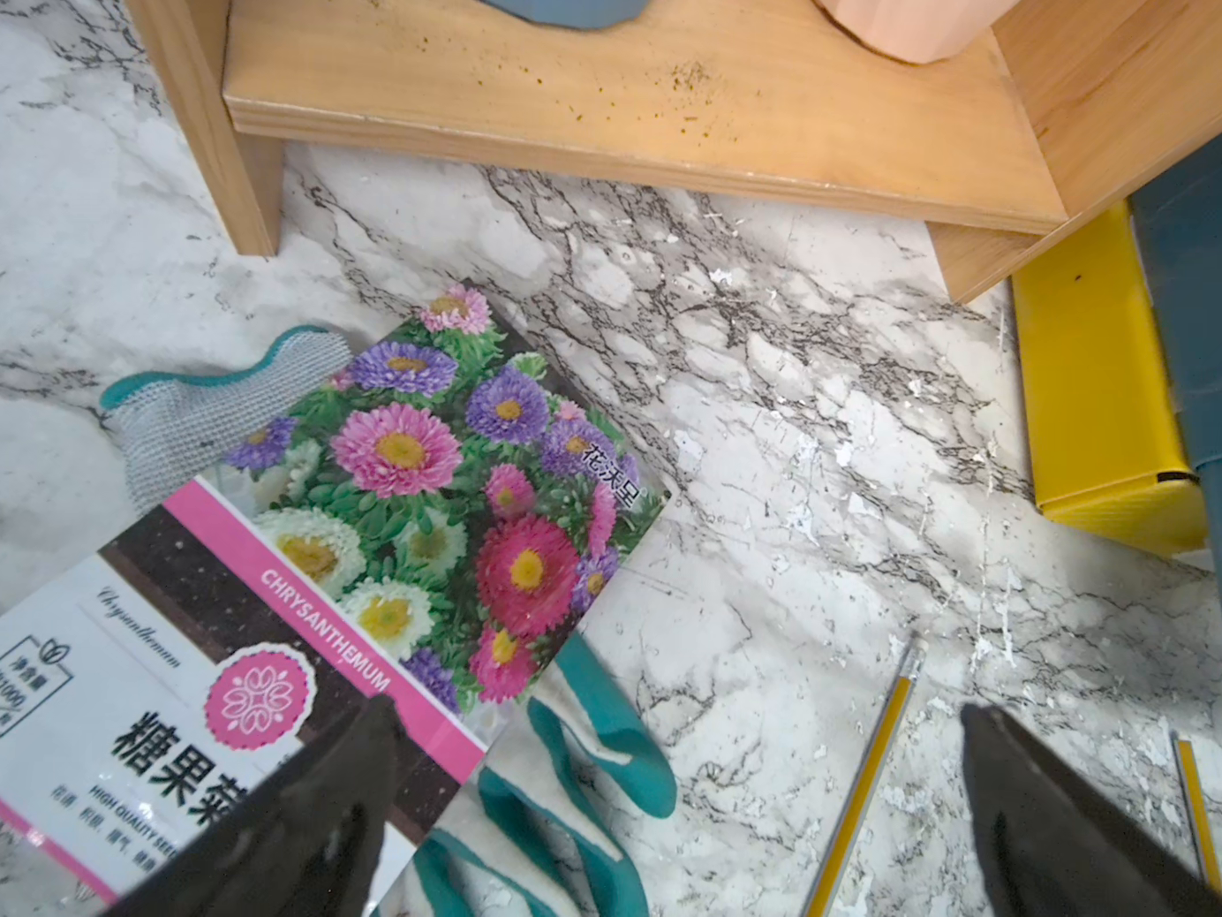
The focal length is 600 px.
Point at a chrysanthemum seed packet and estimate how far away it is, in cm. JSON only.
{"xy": [392, 550], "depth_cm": 18.0}
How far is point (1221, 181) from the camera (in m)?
0.267
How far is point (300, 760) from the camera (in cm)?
8.1
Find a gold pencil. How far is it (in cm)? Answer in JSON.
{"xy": [869, 775], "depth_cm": 23.3}
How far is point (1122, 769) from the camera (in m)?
0.278
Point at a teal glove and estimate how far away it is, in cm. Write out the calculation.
Position in the image: (486, 830)
Opposite edges: (486, 760), (632, 863)
Size in the image = sqrt((632 - 486)^2 + (863 - 760)^2) = 179 px
Physical size: about 5.1 cm
Distance = focal length * physical size / size in the image = 600 * 5.1 / 179 = 17.1 cm
